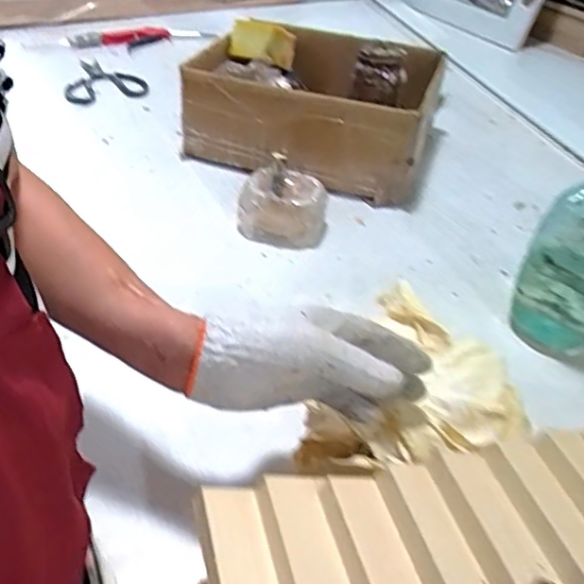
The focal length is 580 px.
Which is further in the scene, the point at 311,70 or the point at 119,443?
the point at 311,70

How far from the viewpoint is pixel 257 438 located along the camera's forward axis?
47.6 centimetres

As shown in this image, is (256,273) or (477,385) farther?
(256,273)

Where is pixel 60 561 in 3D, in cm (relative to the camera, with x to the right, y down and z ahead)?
(-9.9, 11.4, 24.7)

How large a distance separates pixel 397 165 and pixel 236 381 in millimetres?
455

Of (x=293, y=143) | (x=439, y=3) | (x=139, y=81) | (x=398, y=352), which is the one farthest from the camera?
(x=439, y=3)

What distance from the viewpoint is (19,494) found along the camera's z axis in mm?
206

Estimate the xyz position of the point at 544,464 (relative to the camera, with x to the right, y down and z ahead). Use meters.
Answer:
(0.162, 0.111, 0.400)

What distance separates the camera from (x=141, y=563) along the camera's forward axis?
1.298ft

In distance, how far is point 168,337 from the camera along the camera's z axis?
1.152 feet

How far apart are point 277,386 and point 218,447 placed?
136mm

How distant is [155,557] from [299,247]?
1.238ft

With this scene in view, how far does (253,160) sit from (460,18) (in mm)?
973

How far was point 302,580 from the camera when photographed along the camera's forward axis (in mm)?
319

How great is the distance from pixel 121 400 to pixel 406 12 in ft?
4.31

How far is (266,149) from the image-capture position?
2.459ft

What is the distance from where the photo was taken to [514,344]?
23.55 inches

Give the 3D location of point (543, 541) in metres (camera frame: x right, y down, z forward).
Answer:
(0.143, 0.142, 0.356)

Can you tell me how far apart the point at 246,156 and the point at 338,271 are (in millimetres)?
232

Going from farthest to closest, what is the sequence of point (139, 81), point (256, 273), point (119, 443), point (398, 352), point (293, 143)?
point (139, 81)
point (293, 143)
point (256, 273)
point (119, 443)
point (398, 352)

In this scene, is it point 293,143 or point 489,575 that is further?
point 293,143

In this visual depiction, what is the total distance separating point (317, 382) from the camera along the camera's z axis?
41.6 centimetres

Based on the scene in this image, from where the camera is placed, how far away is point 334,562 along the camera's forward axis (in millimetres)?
334
